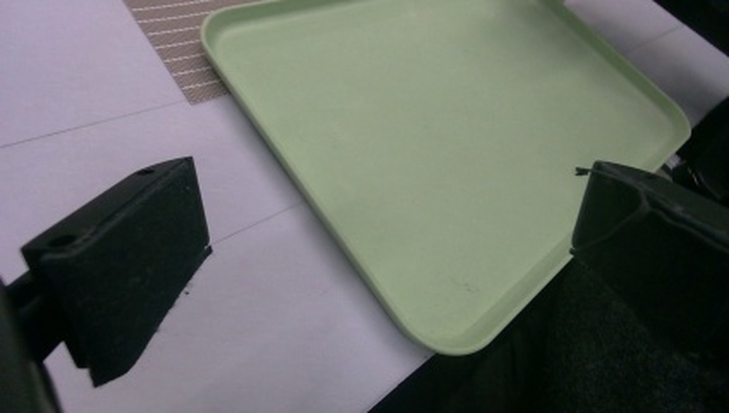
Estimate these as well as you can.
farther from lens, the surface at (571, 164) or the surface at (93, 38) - The surface at (571, 164)
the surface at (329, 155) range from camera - 229 mm
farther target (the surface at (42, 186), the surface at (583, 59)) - The surface at (583, 59)
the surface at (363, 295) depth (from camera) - 195 mm
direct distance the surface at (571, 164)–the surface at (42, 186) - 337 mm
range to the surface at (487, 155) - 270 mm
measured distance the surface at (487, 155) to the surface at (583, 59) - 209 mm
